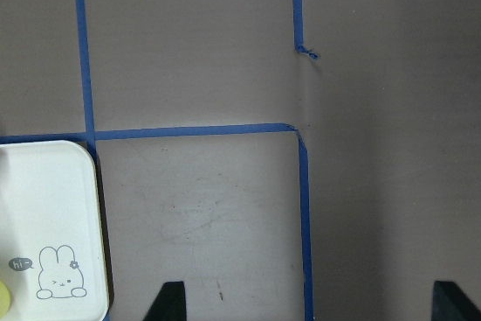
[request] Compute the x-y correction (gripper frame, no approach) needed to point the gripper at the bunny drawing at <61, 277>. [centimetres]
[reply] left by 27.2; down by 13.3
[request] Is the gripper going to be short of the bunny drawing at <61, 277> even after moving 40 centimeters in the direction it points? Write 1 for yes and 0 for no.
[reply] 0
